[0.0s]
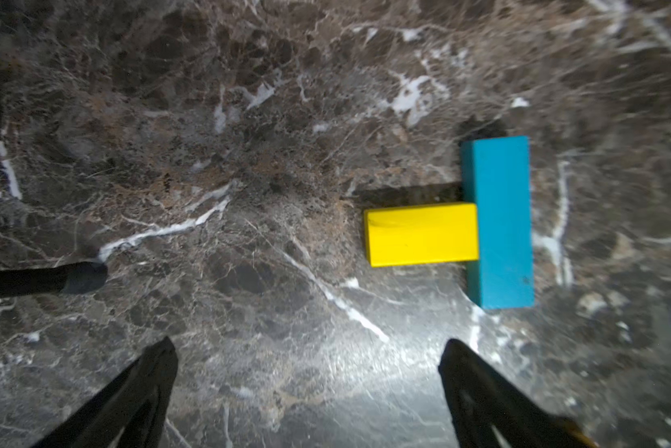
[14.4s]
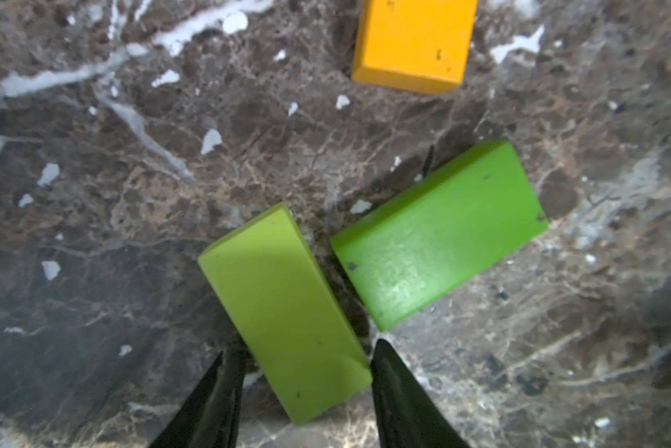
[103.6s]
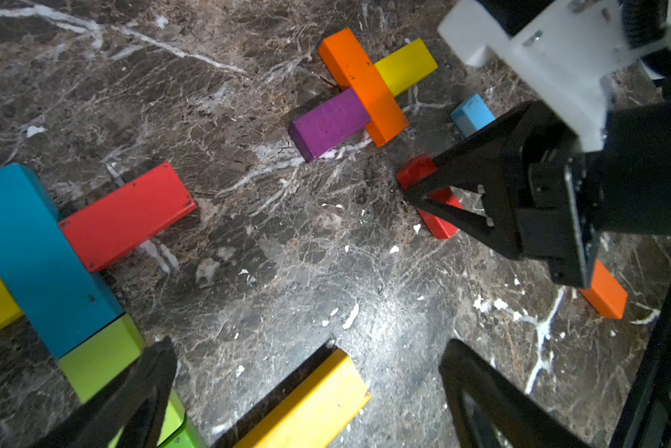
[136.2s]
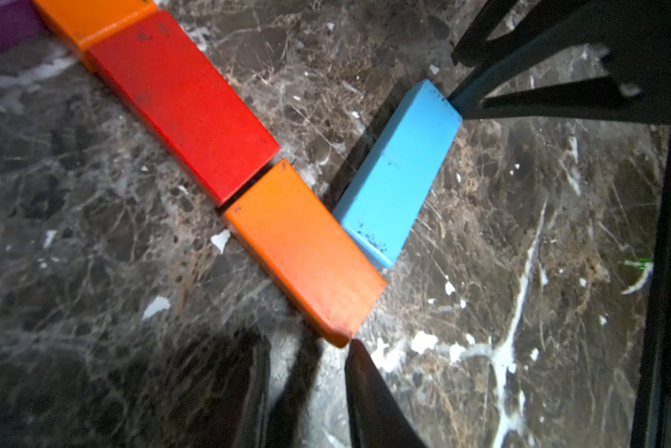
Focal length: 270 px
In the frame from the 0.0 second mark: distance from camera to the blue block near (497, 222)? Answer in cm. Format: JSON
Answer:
{"estimate_cm": 15.1}
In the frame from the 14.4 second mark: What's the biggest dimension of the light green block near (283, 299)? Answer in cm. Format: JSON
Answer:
{"estimate_cm": 6.2}
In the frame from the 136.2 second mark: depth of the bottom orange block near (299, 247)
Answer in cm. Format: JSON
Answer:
{"estimate_cm": 9.5}
